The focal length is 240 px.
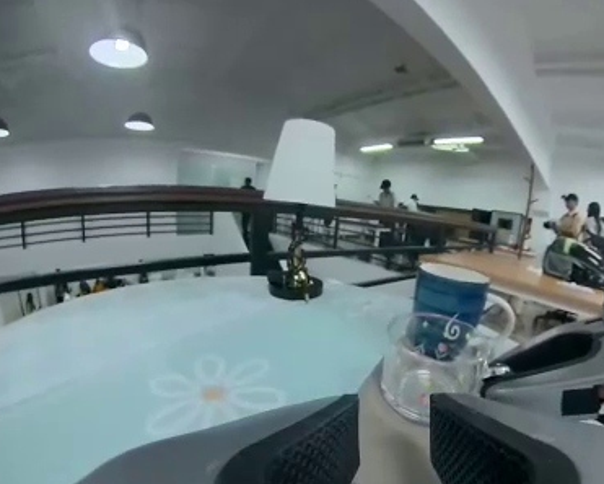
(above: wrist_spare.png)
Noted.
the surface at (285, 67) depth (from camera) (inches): 157.8
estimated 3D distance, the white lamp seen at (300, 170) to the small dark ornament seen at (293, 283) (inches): 9.3
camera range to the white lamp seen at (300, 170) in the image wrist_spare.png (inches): 19.7
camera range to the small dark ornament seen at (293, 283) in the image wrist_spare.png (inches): 21.8
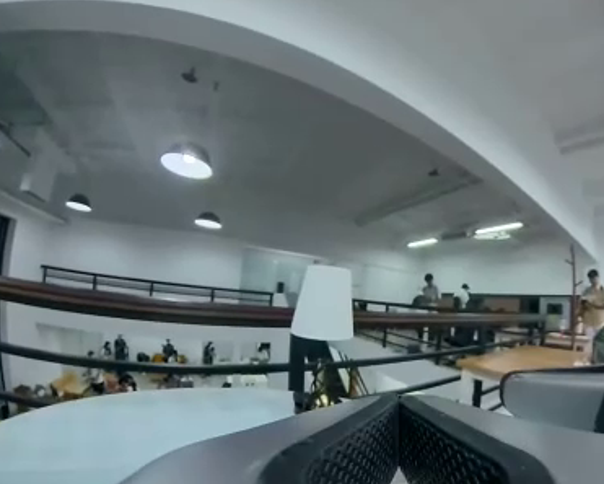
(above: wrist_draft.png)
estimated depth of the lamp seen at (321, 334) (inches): 21.0
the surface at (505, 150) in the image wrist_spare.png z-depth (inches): 163.3
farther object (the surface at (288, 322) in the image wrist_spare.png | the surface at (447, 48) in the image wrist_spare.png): surface at (447, 48) in the image wrist_spare.png
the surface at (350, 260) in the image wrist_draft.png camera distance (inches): 248.0
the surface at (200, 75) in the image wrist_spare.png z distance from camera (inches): 170.1
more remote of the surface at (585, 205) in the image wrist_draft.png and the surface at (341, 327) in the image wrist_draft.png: surface at (585, 205) in the image wrist_draft.png
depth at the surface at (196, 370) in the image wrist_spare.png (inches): 11.7
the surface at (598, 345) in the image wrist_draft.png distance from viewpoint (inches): 22.2
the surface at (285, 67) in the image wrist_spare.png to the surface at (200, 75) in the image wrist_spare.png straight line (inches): 62.0
